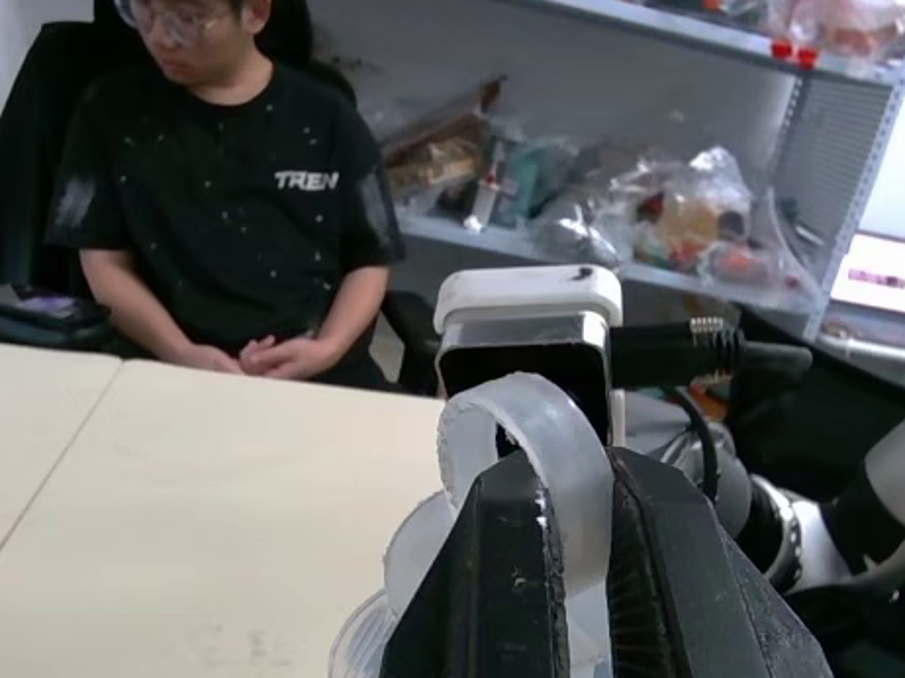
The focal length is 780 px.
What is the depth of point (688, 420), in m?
0.291
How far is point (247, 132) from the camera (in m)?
1.022
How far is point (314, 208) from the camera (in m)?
1.061
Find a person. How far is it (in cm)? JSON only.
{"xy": [243, 202], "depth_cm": 103.0}
